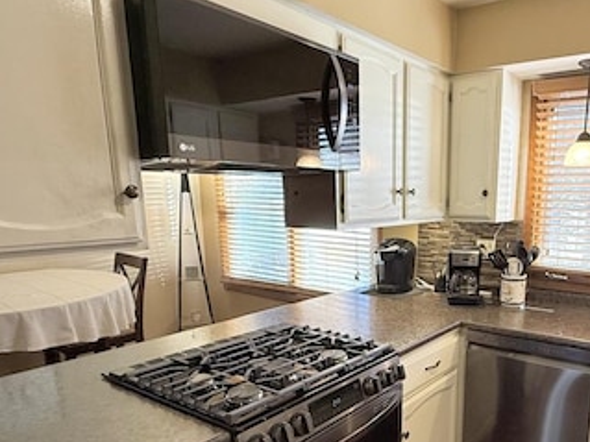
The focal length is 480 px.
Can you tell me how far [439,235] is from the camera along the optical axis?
9.11 feet

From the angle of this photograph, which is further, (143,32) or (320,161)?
(320,161)

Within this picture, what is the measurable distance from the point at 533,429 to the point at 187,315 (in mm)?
3078

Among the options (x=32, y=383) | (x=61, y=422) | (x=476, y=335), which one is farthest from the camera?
(x=476, y=335)

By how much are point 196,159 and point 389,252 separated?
4.54ft

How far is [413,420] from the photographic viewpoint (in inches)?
71.2

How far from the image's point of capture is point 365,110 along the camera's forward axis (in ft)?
6.87

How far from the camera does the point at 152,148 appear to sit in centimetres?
138

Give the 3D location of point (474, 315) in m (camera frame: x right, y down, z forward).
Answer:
(0.85, 0.44, 2.12)

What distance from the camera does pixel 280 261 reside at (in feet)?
12.2

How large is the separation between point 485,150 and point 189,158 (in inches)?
64.0

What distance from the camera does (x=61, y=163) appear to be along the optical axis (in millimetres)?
1324

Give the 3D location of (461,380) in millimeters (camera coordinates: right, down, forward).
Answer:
(781, 749, 2078)

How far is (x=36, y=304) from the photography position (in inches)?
105

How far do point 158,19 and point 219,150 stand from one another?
313 mm

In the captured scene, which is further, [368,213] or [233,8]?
[368,213]

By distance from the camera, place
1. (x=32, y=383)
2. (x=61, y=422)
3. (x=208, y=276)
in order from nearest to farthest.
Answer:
(x=61, y=422) → (x=32, y=383) → (x=208, y=276)

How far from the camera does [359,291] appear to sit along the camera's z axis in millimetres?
2663

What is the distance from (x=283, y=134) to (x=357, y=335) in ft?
2.60

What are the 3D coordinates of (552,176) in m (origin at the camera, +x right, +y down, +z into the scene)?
(1.38, -0.25, 2.40)

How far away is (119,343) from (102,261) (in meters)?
0.91

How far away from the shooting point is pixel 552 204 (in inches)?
94.5

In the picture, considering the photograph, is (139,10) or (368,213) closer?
(139,10)
